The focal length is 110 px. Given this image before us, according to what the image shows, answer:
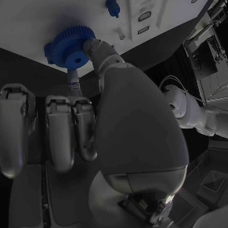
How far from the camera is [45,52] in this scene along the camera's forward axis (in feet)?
0.37

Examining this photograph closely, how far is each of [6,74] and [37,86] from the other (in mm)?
97

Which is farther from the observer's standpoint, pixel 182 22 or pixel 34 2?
pixel 182 22

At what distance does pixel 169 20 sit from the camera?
0.572 ft

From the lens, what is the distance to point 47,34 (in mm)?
95

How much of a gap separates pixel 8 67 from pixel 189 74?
5.314 feet

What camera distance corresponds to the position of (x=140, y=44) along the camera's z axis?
0.24m

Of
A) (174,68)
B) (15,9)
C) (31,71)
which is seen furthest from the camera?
(174,68)

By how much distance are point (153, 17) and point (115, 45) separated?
8.8 cm

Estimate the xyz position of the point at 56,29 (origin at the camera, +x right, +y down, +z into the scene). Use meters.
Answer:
(-0.070, -0.081, 0.097)

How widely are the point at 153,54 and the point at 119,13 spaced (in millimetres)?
305

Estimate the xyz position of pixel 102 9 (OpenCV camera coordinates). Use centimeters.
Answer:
(-1.1, -10.3, 10.2)

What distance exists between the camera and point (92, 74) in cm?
30.6

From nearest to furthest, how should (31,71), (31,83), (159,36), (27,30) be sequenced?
1. (27,30)
2. (31,71)
3. (31,83)
4. (159,36)

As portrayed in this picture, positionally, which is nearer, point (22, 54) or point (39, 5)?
point (39, 5)

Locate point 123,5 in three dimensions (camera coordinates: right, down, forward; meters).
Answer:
(0.018, -0.113, 0.107)

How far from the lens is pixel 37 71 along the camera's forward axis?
0.16 m

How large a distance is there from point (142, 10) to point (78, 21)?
0.09 metres

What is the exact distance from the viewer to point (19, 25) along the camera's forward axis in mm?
62

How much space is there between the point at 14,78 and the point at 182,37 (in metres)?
0.54

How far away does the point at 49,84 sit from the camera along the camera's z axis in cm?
23.0

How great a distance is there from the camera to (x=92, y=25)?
0.396ft

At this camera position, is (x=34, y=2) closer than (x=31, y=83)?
Yes
